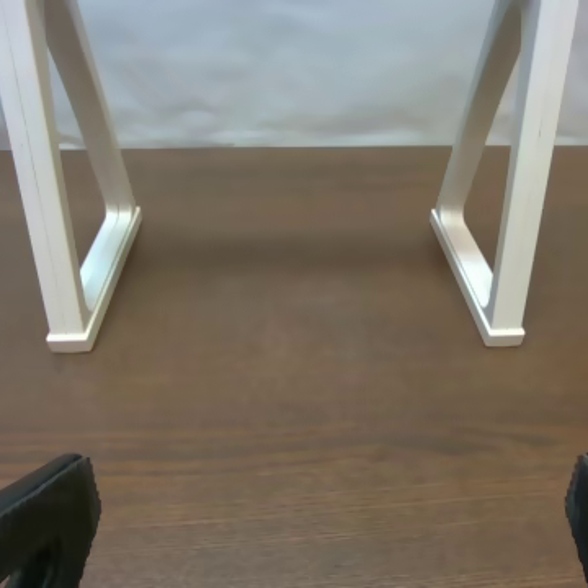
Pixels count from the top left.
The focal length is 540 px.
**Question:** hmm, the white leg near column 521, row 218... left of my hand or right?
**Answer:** right

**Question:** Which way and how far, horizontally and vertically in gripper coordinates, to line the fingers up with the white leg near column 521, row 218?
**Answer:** right by 11.3 cm and down by 4.0 cm

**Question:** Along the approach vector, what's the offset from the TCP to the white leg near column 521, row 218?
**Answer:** about 24.5 cm

